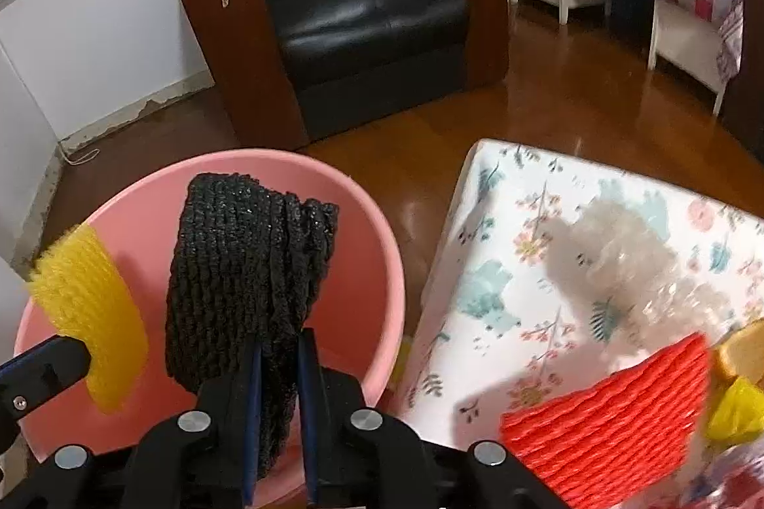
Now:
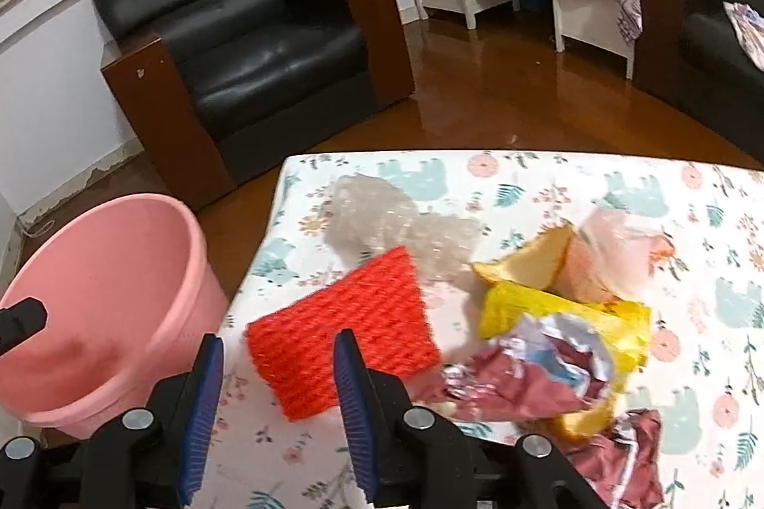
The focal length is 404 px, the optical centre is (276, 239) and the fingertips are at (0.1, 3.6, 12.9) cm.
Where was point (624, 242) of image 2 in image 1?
out of view
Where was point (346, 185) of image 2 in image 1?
[605, 217]
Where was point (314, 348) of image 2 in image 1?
[600, 461]
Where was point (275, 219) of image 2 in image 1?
[482, 230]
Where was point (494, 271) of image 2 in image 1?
[723, 358]
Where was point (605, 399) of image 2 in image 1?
out of view
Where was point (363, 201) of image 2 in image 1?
[638, 248]
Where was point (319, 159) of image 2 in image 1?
[525, 155]
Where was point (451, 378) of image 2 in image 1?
[714, 503]
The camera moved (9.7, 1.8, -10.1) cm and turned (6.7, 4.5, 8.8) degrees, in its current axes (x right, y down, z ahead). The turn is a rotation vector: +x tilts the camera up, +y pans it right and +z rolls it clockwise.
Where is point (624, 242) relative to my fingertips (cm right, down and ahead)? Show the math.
Same point in image 1: out of view, so can't triangulate
Depth ≈ 13.6 cm
Right of the camera ≈ 16.2 cm
Down from the camera ≈ 0.2 cm
Offset = (right, down, depth) − fingertips = (16.2, 0.2, 13.6) − (0.1, 3.6, 12.9) = (16.1, -3.4, 0.7) cm
Is that point where the fingertips would close? no
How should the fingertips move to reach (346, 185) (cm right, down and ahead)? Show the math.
Same point in image 1: (605, 217)
Lens distortion: too large to triangulate
Depth ≈ 25.7 cm
Right of the camera = (x − centre x) × depth ÷ focal length = (346 − 276) × 25.7 ÷ 404 = 4.5 cm
Down from the camera = (y − centre y) × depth ÷ focal length = (185 − 239) × 25.7 ÷ 404 = -3.4 cm
Offset = (right, down, depth) − fingertips = (4.5, -3.4, 25.7) − (0.1, 3.6, 12.9) = (4.4, -7.0, 12.8) cm
Is that point where the fingertips would close? no
